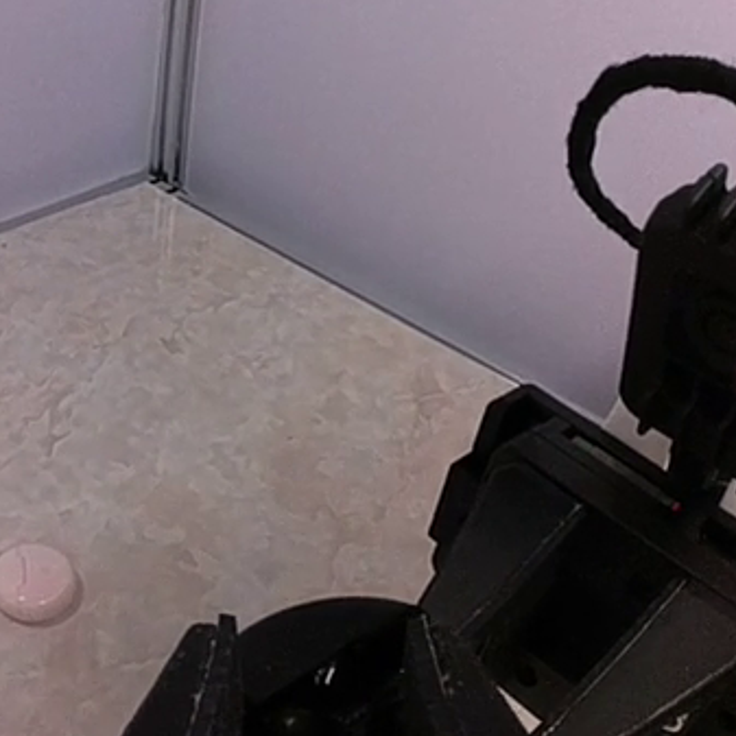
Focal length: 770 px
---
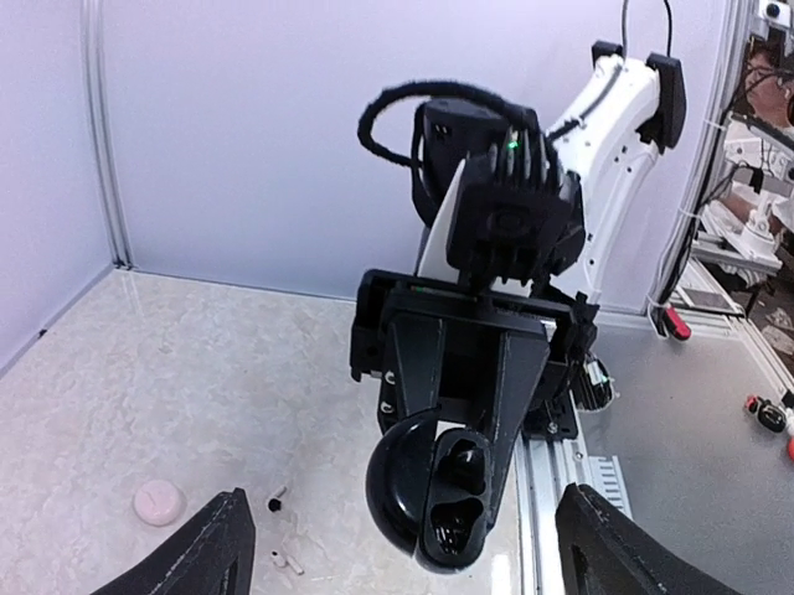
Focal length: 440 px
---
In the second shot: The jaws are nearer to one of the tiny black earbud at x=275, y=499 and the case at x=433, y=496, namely the case.
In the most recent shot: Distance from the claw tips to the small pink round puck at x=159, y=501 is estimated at 37.3 cm.
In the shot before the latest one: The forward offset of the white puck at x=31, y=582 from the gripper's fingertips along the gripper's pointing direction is 20.5 cm.
